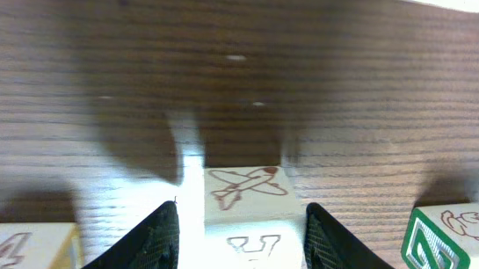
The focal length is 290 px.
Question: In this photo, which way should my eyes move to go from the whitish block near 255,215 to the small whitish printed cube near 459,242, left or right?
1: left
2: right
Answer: 2

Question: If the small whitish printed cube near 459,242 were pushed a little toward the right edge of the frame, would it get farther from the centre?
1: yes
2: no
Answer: 1

